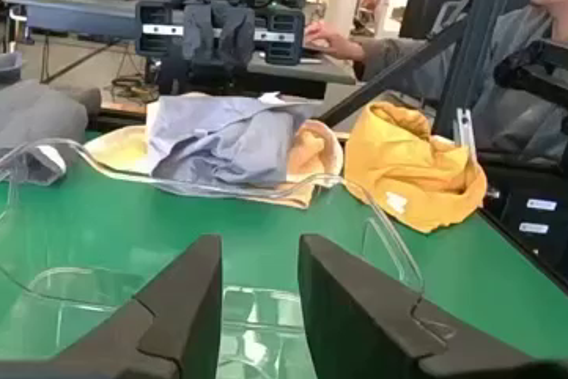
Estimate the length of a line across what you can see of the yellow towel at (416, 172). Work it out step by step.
Actual size ≈ 18.4 cm
Opposite edges: (356, 125), (470, 215)
Size in pixels = √((470 - 356)² + (215 - 125)²) = 145 px
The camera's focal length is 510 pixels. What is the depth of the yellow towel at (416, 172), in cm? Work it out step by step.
Distance = focal length × actual size / size in pixels = 510 × 18.4 / 145 = 64.7 cm
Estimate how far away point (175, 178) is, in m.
0.587
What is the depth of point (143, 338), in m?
0.063
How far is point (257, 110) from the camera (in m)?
0.589
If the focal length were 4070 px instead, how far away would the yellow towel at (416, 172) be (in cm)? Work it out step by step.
Distance = focal length × actual size / size in pixels = 4070 × 18.4 / 145 = 516.5 cm
